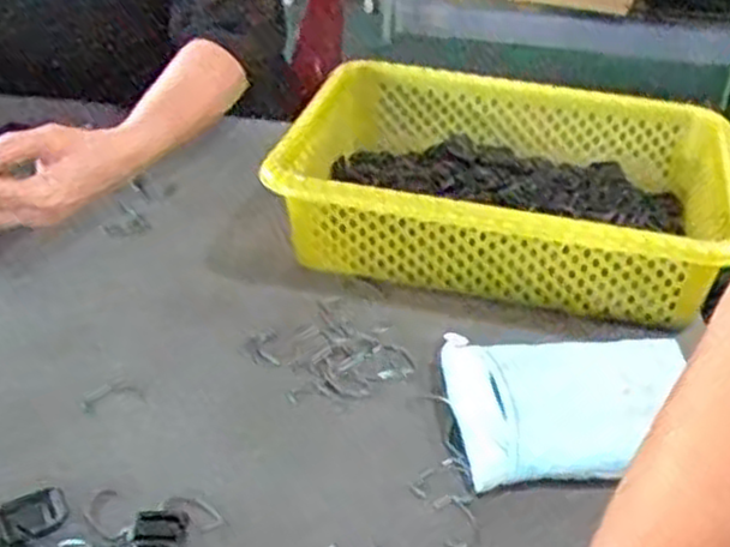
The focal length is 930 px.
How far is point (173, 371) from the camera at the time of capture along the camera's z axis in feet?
2.027

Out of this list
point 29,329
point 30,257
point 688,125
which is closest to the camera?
point 29,329

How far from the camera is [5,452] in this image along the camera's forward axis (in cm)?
55.3

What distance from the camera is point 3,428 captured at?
573mm

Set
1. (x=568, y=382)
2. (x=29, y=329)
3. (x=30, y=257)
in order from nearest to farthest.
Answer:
(x=568, y=382) < (x=29, y=329) < (x=30, y=257)

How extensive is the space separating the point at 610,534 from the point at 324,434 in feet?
0.967

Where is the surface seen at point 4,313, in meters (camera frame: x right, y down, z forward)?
(-0.255, 0.028, 0.668)

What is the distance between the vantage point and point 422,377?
62.1 cm

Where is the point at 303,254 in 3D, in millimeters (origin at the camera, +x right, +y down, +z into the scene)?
(-47, -14, 716)

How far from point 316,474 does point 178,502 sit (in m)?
0.081

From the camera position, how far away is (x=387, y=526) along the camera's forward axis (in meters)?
0.519

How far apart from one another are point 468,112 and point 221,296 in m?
0.322

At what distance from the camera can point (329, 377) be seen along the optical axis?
624 mm

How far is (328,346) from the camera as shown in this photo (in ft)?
2.124

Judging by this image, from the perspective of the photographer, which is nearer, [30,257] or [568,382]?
[568,382]

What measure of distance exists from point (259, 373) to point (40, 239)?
0.217 metres

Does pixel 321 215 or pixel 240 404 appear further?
pixel 321 215

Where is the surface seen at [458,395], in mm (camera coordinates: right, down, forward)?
(60, 78, 594)

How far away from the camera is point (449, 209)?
64.9 centimetres

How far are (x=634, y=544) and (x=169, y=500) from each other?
306 millimetres

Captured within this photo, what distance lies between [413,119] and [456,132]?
0.043 meters

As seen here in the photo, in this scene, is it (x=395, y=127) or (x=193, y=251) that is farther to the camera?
(x=395, y=127)

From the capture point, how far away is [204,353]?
63.6 centimetres
